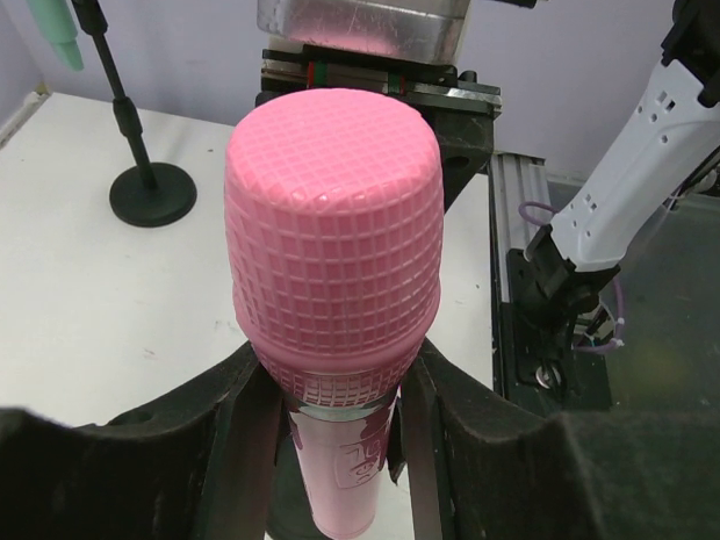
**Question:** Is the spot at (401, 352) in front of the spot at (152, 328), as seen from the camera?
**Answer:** Yes.

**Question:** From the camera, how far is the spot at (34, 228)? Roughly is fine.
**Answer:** 57 cm.

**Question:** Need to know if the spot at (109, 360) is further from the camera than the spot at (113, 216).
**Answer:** No.

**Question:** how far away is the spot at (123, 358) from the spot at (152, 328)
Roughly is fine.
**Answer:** 4 cm.

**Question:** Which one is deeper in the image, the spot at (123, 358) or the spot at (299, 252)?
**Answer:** The spot at (123, 358).

